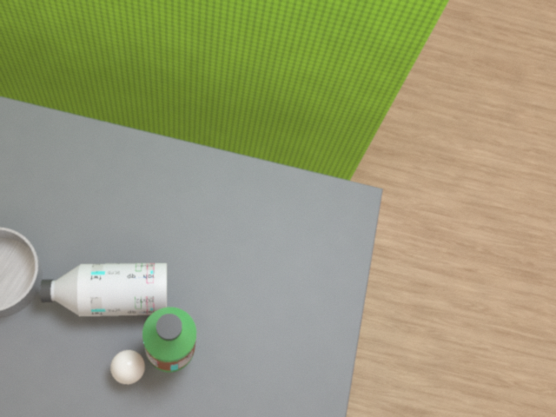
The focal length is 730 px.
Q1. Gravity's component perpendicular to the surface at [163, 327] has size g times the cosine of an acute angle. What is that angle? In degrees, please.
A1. 0

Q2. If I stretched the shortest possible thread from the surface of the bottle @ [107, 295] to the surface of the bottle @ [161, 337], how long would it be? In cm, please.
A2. 0.6

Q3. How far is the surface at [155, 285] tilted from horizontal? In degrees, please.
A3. 7

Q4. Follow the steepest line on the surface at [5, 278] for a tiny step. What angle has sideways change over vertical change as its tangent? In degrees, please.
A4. 90

